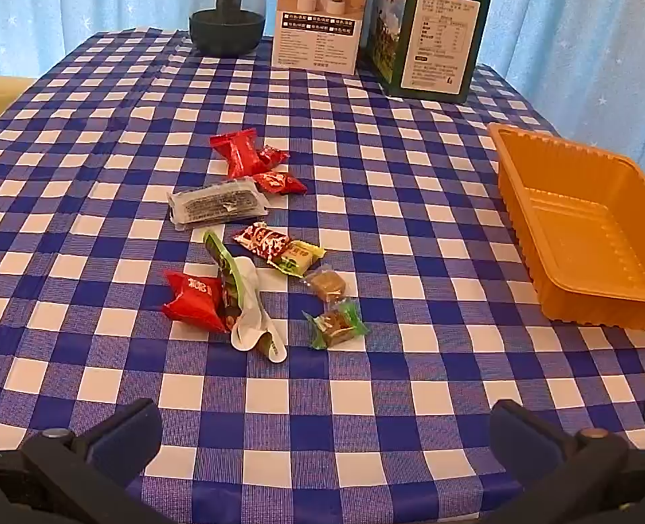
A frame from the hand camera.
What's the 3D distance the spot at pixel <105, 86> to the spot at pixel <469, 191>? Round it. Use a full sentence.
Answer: The 3D distance between the spot at pixel <105, 86> and the spot at pixel <469, 191> comes to 51 cm.
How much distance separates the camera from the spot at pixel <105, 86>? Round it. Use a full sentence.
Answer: The depth at the spot at pixel <105, 86> is 63 cm.
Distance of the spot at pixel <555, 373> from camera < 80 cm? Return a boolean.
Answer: true
